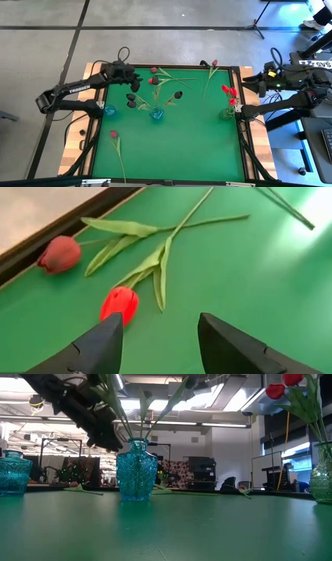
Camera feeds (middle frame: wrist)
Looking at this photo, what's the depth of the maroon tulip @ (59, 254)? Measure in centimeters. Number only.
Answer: 25.1
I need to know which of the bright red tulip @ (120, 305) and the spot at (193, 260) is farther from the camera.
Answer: spot at (193, 260)
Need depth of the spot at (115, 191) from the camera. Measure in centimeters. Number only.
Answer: 35.2
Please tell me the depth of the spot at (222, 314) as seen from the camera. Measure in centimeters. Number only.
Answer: 29.9
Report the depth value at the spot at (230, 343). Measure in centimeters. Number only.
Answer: 7.7
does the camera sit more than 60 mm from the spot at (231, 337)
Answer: Yes.
